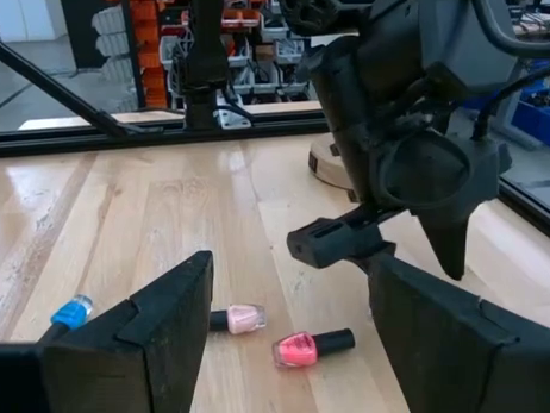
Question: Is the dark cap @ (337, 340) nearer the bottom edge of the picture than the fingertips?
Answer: yes

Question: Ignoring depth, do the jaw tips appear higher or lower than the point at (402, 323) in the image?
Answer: higher

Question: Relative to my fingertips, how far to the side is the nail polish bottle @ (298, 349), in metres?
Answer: right 0.024 metres

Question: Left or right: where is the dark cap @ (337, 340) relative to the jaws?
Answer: right

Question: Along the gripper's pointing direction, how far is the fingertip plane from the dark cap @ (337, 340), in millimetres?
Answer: 139 millimetres

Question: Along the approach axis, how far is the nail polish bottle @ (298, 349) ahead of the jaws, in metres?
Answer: 0.131 metres

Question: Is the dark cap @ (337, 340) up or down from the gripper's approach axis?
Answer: down

